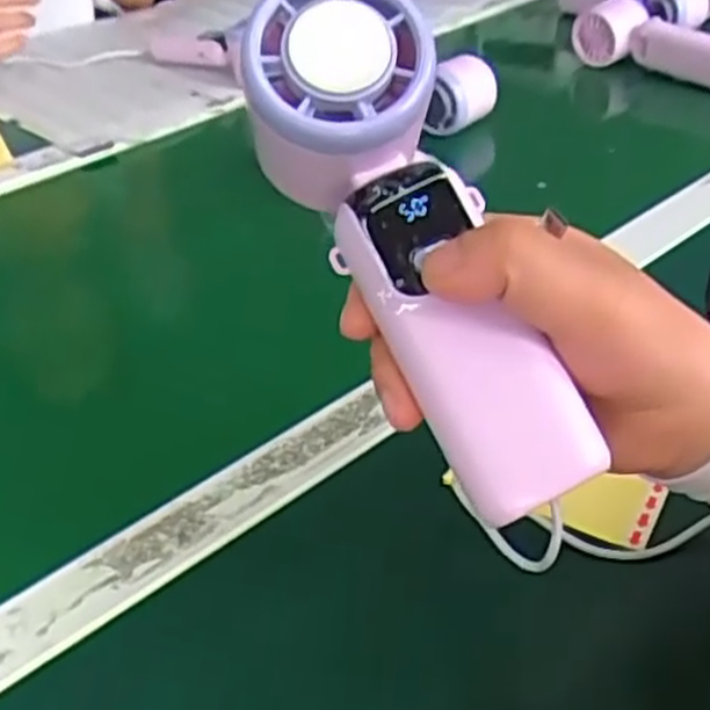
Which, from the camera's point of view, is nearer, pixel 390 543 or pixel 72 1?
pixel 390 543

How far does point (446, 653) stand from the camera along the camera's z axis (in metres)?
0.439

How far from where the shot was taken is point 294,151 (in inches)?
10.38

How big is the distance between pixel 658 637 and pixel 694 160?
637mm

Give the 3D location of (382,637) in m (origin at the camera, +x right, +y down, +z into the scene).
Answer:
(0.013, 0.135, 0.437)

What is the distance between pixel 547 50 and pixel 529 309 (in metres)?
1.021

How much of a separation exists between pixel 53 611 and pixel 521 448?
24.8 cm

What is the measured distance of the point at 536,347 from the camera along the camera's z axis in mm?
255

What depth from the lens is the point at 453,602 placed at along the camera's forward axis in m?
0.429

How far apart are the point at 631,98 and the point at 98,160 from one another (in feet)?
1.651

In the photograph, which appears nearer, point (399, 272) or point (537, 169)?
point (399, 272)

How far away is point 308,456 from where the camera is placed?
1.534ft

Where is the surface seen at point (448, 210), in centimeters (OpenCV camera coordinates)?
(2.7, -4.2, 26.5)

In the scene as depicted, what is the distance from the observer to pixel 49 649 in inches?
15.34

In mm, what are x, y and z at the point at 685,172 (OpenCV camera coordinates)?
(339, -188, 932)

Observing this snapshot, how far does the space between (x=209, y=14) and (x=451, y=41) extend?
0.970 ft

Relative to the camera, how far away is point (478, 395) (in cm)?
25.3

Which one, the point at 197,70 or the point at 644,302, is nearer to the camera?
the point at 644,302

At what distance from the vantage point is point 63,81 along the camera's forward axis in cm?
95.4

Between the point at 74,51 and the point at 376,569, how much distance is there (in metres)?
0.812

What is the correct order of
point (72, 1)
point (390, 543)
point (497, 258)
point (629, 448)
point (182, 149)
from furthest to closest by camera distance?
point (72, 1) > point (182, 149) > point (390, 543) > point (629, 448) > point (497, 258)

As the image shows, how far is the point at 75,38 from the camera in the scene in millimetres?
1040

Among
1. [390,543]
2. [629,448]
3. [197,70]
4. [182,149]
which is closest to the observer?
[629,448]
